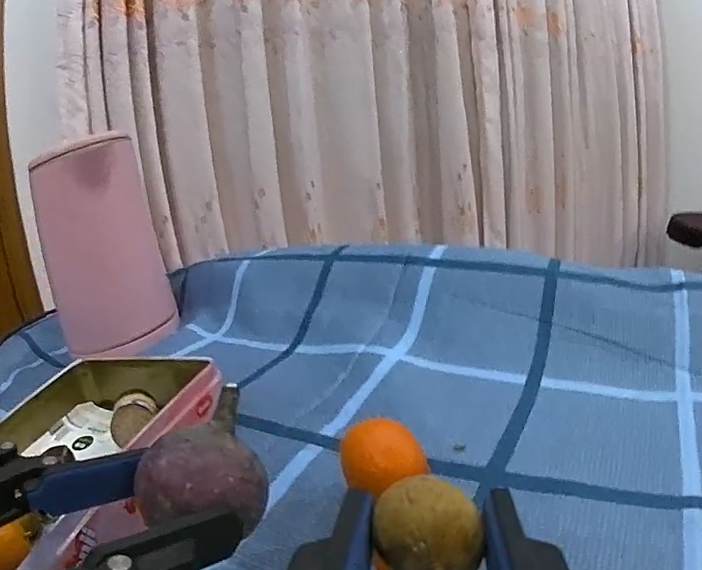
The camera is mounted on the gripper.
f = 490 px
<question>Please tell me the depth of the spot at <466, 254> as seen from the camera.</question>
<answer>41.5 centimetres</answer>
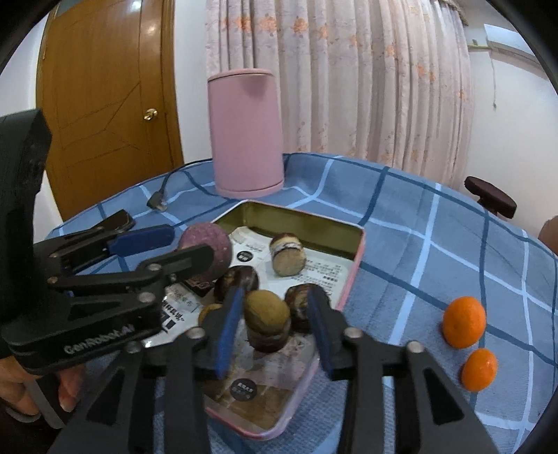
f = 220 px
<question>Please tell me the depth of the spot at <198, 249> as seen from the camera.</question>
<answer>12.8 centimetres</answer>
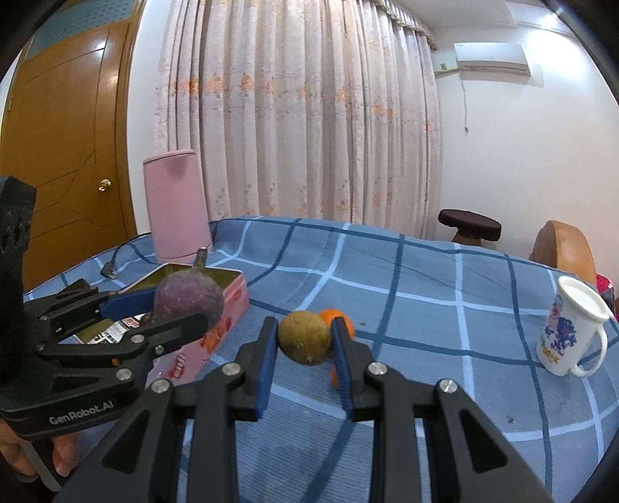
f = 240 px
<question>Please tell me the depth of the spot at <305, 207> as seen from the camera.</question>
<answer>134.3 centimetres</answer>
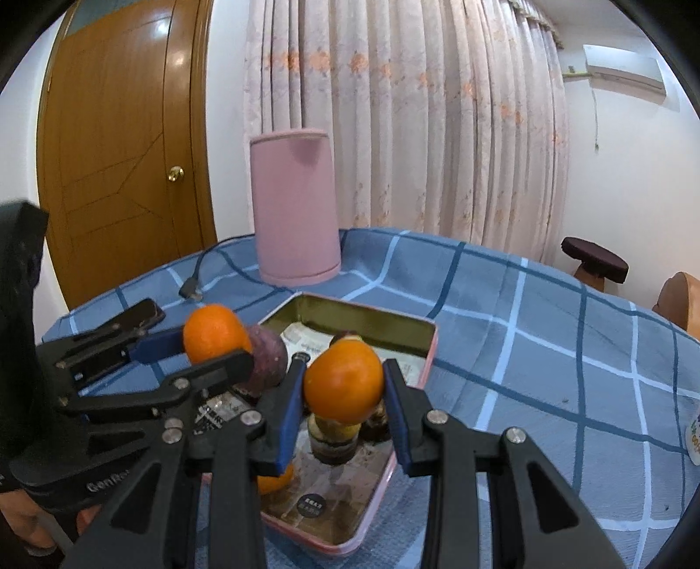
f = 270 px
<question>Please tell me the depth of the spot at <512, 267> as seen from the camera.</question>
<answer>32.5 centimetres</answer>
